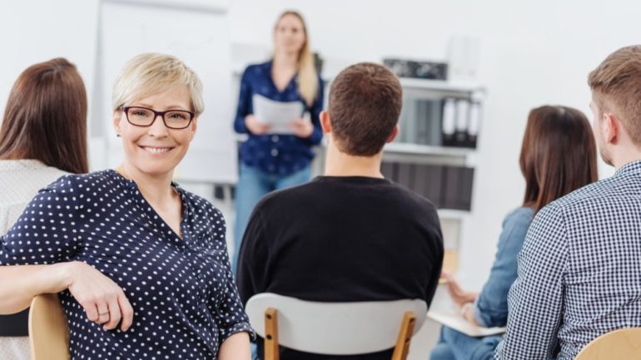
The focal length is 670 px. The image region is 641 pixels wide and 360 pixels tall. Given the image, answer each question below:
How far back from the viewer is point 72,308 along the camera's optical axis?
1.26 meters

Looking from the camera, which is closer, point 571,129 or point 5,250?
point 5,250

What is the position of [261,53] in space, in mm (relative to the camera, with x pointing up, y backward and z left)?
(817, -4324, 379)

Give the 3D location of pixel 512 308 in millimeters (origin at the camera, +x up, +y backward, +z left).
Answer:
(-293, -1521, -436)

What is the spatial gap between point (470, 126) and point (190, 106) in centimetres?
300

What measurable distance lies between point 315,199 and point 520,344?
0.66 meters

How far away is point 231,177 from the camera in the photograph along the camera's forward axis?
4.11 m

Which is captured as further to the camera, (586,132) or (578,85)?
(578,85)

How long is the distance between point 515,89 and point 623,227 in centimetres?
312

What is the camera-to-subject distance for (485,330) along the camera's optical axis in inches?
81.4

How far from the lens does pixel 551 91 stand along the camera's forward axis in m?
3.94

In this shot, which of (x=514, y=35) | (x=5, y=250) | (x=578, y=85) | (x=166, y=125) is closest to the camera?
(x=5, y=250)

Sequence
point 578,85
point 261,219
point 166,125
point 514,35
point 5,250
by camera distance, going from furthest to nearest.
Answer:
point 514,35
point 578,85
point 261,219
point 166,125
point 5,250

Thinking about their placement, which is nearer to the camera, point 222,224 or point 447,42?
point 222,224

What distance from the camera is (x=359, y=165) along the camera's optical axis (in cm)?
194

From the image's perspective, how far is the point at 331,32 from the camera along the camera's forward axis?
4477mm

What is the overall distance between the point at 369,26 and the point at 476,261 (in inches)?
69.6

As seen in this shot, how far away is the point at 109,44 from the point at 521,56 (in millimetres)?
2555

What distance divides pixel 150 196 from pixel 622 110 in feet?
3.34

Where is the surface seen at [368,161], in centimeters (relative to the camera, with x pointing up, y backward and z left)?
(5, -195, -14)

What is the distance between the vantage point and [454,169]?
4164 mm

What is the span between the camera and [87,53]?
12.1 ft

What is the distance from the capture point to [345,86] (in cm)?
195
